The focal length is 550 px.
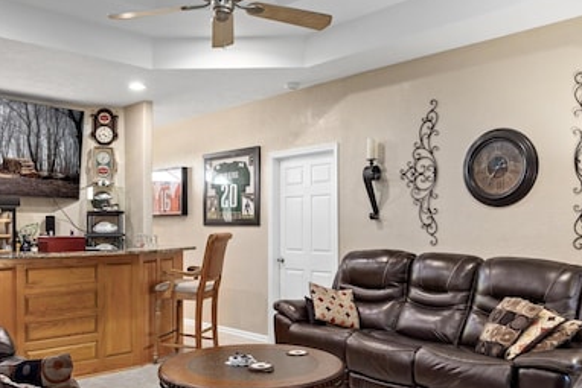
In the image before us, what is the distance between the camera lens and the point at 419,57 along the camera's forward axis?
4.77m

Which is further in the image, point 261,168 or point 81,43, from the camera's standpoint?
point 261,168

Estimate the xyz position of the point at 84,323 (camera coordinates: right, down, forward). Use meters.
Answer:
(-1.78, 1.12, 4.62)

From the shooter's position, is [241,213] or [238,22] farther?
[241,213]

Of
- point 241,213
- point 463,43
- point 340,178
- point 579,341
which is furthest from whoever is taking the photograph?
point 241,213

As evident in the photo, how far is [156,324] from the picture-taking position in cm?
509

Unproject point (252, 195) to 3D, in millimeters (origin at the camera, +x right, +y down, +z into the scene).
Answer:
(-440, 27, 6221)

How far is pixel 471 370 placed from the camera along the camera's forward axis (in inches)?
123

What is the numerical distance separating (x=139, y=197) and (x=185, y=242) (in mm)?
1262

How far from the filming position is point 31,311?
14.2 ft

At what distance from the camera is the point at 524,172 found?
4050 millimetres

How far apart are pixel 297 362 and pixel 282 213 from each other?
304cm

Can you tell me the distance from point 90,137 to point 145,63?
1.68 meters

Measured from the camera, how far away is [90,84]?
539 centimetres

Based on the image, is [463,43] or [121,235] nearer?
[463,43]

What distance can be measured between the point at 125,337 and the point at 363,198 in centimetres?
253

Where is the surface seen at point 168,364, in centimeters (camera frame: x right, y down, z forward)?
(-68, 95, 296)

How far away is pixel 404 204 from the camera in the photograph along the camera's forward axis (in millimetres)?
4842

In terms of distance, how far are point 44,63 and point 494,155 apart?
12.3 ft

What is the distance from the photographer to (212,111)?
22.2ft

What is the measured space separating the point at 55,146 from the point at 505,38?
4.47 metres

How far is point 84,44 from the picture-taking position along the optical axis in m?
4.58

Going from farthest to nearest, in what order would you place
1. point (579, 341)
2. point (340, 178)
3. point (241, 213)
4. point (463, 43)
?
point (241, 213), point (340, 178), point (463, 43), point (579, 341)
